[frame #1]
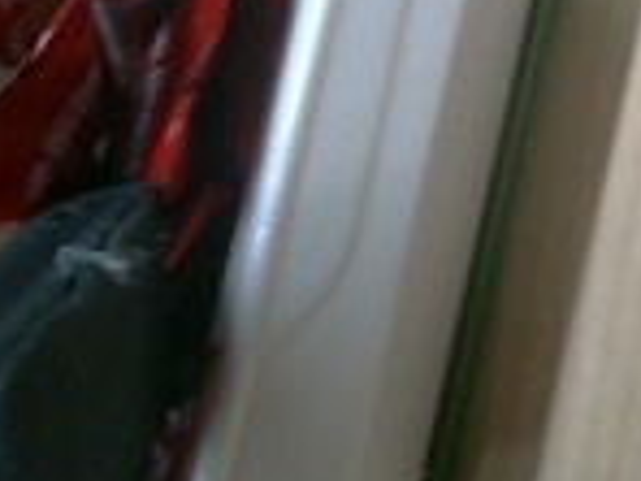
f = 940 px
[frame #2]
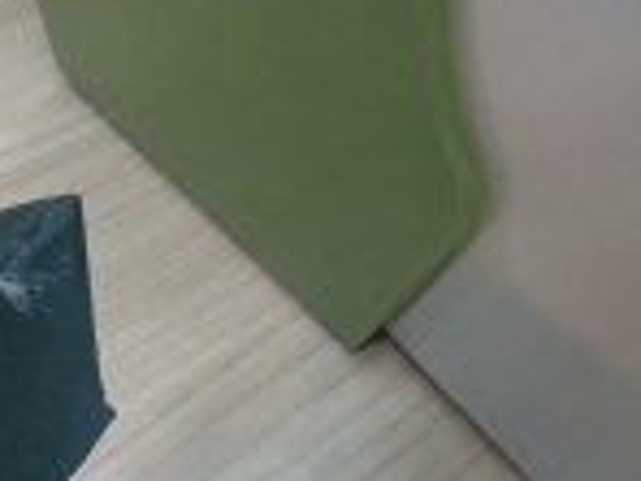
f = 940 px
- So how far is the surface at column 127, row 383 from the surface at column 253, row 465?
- approx. 0.032 m
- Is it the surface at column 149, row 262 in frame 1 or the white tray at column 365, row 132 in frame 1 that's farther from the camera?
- the white tray at column 365, row 132 in frame 1
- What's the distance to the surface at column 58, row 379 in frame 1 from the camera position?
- approx. 0.071 m
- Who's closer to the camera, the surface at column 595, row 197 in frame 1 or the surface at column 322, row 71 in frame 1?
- the surface at column 322, row 71 in frame 1
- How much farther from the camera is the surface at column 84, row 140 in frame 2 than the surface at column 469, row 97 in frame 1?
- 0.096 m
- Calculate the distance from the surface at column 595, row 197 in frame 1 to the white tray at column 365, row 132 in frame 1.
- approx. 0.055 m
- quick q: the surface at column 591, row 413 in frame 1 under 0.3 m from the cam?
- yep
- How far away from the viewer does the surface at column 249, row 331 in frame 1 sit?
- approx. 0.099 m
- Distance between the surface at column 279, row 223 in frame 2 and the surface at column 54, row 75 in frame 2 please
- approx. 0.104 m
